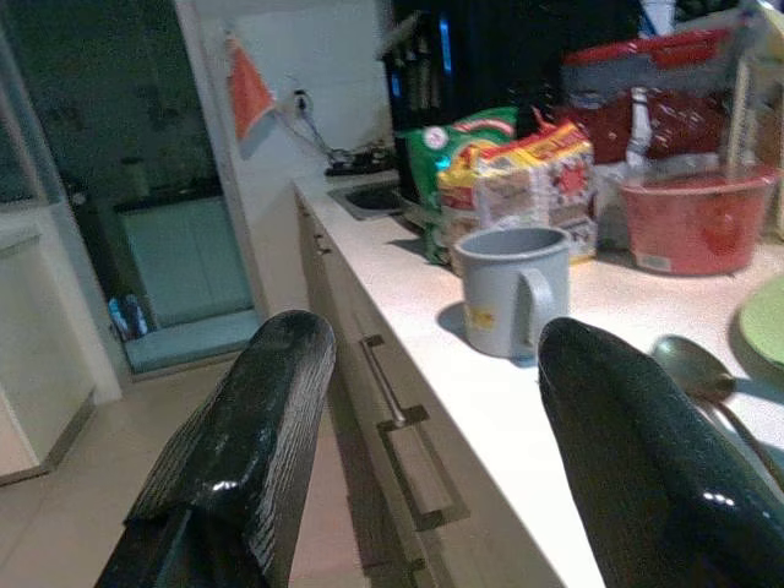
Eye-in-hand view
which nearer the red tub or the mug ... the mug
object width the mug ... 0.08 m
